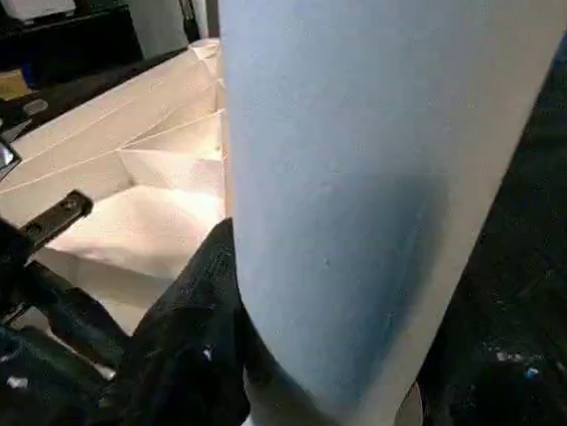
What's the distance from my viewpoint to the tube at pixel (x=379, y=166) (cm)? Digits only. -> 4.7
Estimate how far from the lens the spot at (x=423, y=326) is. In cm, please. Digits only. -> 6.4
The spot at (x=188, y=402): more than 8 centimetres from the lens or not? -> No.
Which has more distance from the camera: the spot at (x=296, y=109) or the spot at (x=147, y=80)? -> spot at (x=147, y=80)
farther from camera: the spot at (x=197, y=308) or the spot at (x=164, y=189)? -> spot at (x=164, y=189)
What depth does the camera see the spot at (x=89, y=225) at (cm)? Digits only. -> 30.8
Length of the straight line joining the spot at (x=188, y=402) and the spot at (x=89, y=225) (cm)? Digits only. -> 28.5
